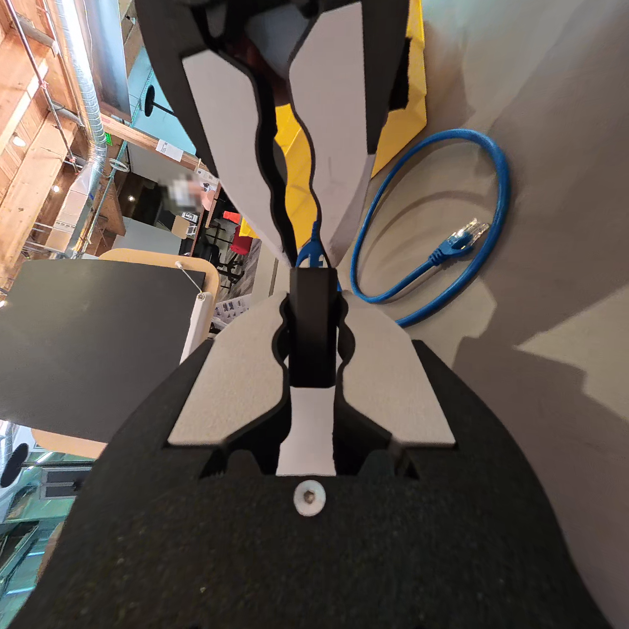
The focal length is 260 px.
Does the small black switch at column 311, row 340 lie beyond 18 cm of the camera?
no
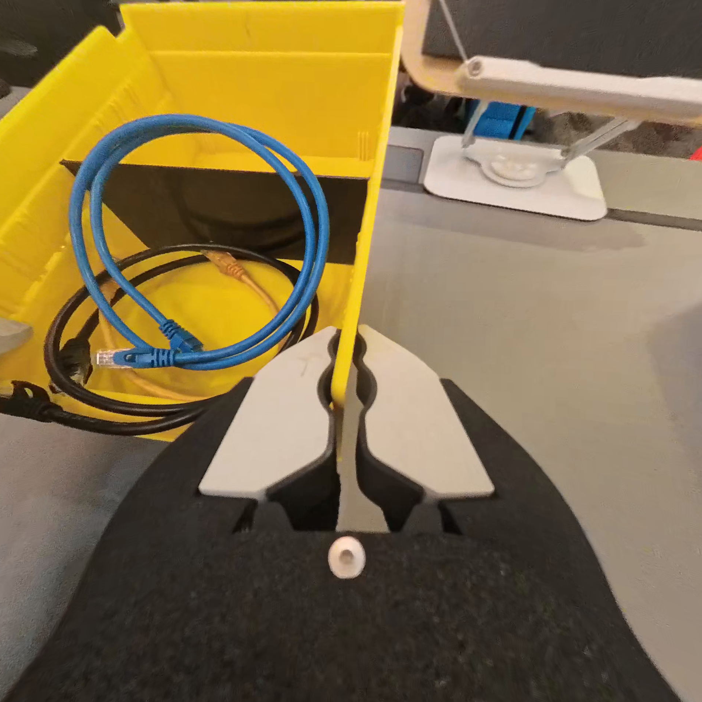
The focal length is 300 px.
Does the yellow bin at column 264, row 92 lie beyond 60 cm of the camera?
no
